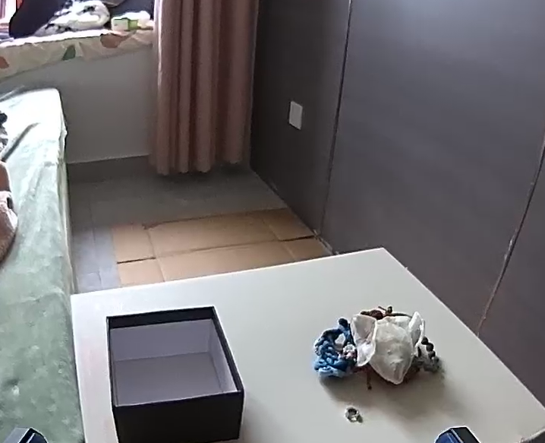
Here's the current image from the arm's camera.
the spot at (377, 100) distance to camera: 1.2 m
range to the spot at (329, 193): 1.5 m
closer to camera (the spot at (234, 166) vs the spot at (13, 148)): the spot at (13, 148)
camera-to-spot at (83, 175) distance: 1.9 m
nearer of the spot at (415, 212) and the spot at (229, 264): the spot at (415, 212)
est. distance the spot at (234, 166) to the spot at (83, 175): 0.7 m
